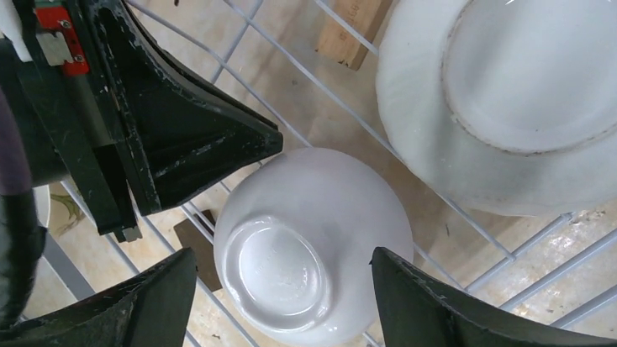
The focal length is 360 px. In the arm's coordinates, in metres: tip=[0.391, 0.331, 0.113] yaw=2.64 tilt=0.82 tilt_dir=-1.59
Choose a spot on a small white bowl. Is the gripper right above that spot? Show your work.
Small white bowl: at (311, 252)
Where the gripper would land: (299, 244)
Error right in the picture ~ 0.005 m
Error up in the picture ~ -0.004 m
Picture right, in the arm's axes = (cos(yaw), sin(yaw)) = (cos(2.64), sin(2.64)) = (-0.877, 0.481)
Picture up, in the arm's axes = (-sin(yaw), cos(yaw)) = (-0.481, -0.877)
Move = error right * picture right + error up * picture up = 0.005 * (-0.877, 0.481) + (-0.004) * (-0.481, -0.877) = (-0.002, 0.006) m
New position = tip + move = (0.391, 0.331) + (-0.002, 0.006) = (0.389, 0.337) m
Length of the move = sqrt((-0.002)**2 + 0.006**2) = 0.006 m
Lined up (within 0.02 m)? 0.006 < 0.02, so yes
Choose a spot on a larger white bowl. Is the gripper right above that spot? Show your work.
Larger white bowl: at (525, 92)
Where the gripper would land: (299, 244)
Error right in the picture ~ 0.079 m
Error up in the picture ~ 0.059 m
Picture right, in the arm's axes = (cos(yaw), sin(yaw)) = (cos(2.64), sin(2.64)) = (-0.877, 0.481)
Picture up, in the arm's axes = (-sin(yaw), cos(yaw)) = (-0.481, -0.877)
Move = error right * picture right + error up * picture up = 0.079 * (-0.877, 0.481) + 0.059 * (-0.481, -0.877) = (-0.098, -0.014) m
New position = tip + move = (0.391, 0.331) + (-0.098, -0.014) = (0.293, 0.317) m
Length of the move = sqrt((-0.098)**2 + (-0.014)**2) = 0.099 m
Lined up (within 0.02 m)? 0.099 >= 0.02, so no
